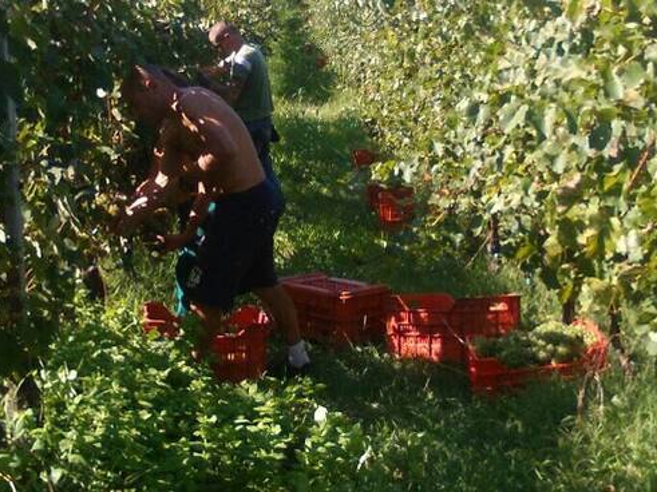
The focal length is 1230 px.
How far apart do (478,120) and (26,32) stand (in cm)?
123

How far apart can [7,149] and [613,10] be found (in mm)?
1542

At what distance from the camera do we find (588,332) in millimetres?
5566

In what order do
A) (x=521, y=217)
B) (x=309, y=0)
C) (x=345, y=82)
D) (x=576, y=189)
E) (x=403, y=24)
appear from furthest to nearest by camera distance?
(x=309, y=0)
(x=345, y=82)
(x=403, y=24)
(x=521, y=217)
(x=576, y=189)

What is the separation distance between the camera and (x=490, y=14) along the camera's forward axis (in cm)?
608

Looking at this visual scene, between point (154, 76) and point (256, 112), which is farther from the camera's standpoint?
point (256, 112)

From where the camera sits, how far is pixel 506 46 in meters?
4.07

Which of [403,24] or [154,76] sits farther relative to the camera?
[403,24]

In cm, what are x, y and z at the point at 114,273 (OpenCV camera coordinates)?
(-112, 14, 645)

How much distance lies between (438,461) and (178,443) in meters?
1.38

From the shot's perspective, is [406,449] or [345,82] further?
[345,82]

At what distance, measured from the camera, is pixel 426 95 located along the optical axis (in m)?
7.96

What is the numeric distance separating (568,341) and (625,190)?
2.84m

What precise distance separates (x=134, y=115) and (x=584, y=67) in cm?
288

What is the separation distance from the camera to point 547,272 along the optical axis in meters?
3.54

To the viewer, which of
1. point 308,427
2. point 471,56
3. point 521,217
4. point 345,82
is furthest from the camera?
point 345,82

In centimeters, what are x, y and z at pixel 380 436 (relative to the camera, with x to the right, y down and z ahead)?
(19, 70, 449)

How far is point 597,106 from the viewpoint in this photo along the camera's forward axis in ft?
8.34

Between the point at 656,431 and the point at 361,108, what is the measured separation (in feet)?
32.1

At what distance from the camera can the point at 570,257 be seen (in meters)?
3.33

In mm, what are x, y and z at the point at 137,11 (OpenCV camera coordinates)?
(-851, -1044, 5473)

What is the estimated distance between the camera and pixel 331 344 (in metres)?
6.16

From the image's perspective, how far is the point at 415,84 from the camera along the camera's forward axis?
27.6ft
